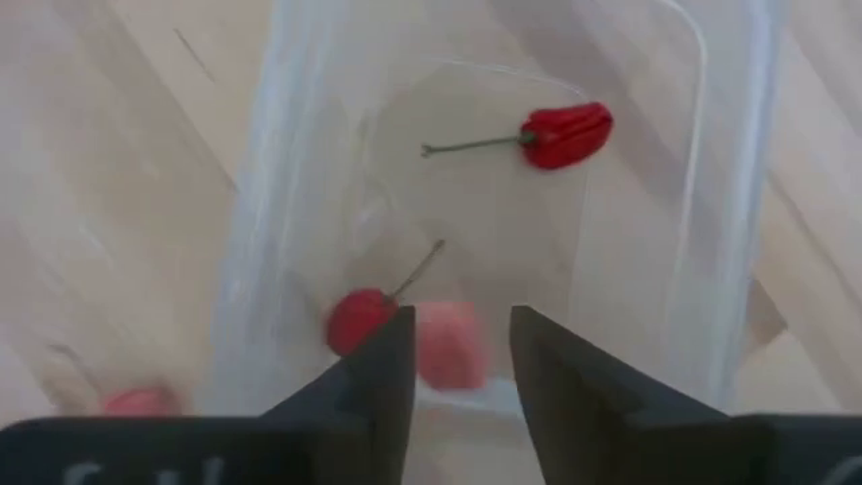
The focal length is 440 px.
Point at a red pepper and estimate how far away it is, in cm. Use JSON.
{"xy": [566, 135], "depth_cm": 14.7}
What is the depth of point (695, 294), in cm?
15.9
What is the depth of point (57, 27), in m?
0.15
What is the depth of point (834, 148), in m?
0.16
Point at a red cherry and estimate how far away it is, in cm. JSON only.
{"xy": [357, 321], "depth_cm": 14.1}
